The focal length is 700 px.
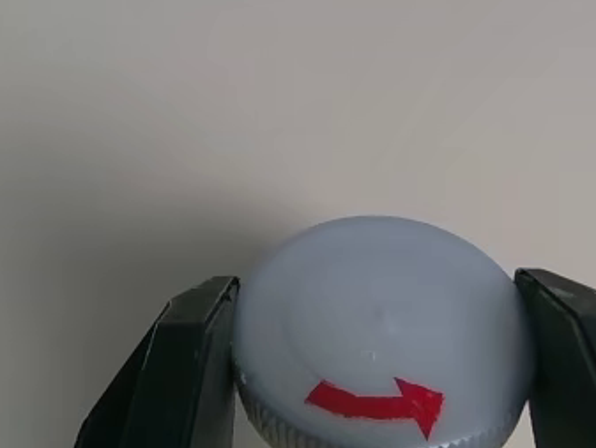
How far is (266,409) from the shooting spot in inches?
4.12

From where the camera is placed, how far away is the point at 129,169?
9.61 inches

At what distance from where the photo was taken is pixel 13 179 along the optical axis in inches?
9.33

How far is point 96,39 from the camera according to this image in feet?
0.885

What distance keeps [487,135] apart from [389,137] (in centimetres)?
3.7

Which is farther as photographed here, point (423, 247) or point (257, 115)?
point (257, 115)

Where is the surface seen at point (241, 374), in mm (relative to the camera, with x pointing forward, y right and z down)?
(109, -9, 24)

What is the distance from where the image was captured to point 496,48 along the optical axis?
0.925 ft

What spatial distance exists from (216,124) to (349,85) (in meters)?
0.053

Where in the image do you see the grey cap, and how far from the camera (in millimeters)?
(382, 353), 107 millimeters

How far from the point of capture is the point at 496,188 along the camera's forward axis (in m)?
0.249

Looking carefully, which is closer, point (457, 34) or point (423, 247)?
point (423, 247)

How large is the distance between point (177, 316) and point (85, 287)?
0.129 meters

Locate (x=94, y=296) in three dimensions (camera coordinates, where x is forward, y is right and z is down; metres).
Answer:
(0.221, -0.065, 0.023)

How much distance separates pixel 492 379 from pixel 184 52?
7.89 inches

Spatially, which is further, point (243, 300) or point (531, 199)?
point (531, 199)

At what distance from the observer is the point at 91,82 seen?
260 millimetres

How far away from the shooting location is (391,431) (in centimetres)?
10.0
